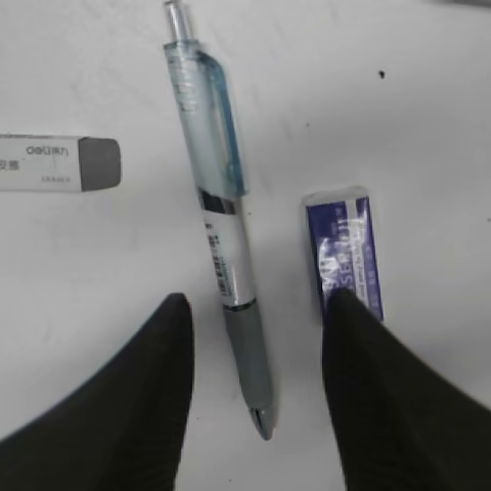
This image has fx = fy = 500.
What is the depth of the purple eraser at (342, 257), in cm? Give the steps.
Physical span ≈ 2.0 cm
Endpoints: (311, 261), (376, 253)
Apparent span = √((376 - 311)² + (261 - 253)²) = 65 px
Depth = focal length · physical span / apparent span = 500 · 2.0 / 65 = 15.4 cm
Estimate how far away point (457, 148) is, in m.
0.16
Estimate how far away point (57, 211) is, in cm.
16.3
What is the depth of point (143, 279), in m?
0.17
